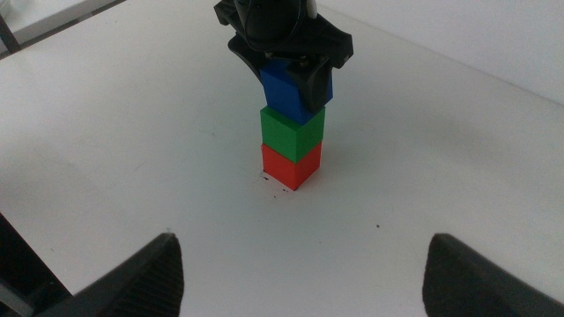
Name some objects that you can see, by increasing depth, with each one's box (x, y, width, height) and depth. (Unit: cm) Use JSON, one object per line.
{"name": "green cube", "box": [261, 107, 64, 56], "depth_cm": 40.5}
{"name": "red cube", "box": [262, 142, 60, 48], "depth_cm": 45.0}

